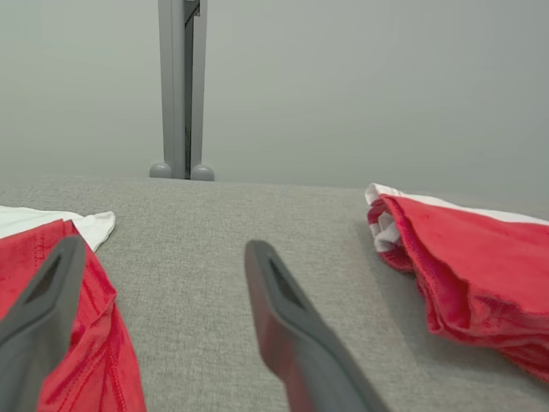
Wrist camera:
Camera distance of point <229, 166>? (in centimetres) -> approx. 68.8 cm
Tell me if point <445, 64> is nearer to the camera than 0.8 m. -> yes
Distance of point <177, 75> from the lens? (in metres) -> approx. 0.612 m
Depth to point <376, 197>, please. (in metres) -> approx. 0.320 m
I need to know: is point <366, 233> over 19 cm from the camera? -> yes
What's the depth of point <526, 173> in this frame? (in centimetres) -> approx. 71.2 cm
